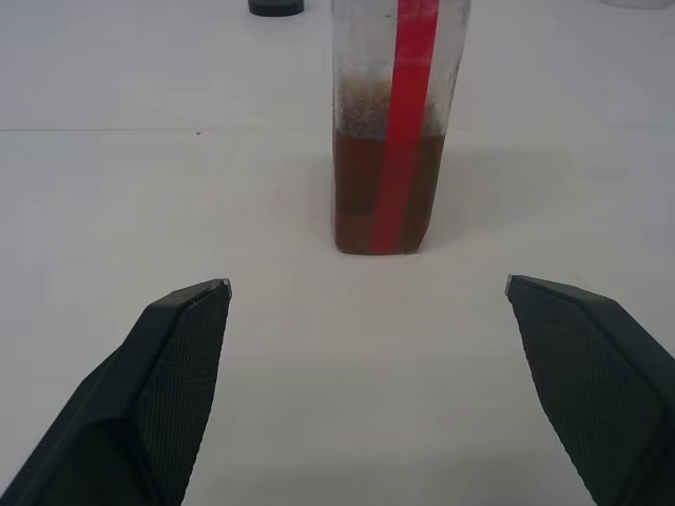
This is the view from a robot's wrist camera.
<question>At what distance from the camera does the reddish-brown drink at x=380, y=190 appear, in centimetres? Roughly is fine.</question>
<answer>17 cm.</answer>
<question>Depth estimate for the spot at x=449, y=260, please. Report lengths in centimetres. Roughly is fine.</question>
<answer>18 cm.</answer>
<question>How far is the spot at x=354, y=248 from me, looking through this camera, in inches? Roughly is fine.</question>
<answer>7 in.</answer>
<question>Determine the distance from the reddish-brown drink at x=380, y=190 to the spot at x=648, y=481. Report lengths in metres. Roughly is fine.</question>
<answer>0.13 m.</answer>
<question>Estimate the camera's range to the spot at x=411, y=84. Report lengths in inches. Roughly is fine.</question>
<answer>6 in.</answer>
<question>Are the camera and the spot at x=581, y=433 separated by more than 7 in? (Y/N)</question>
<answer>N.</answer>
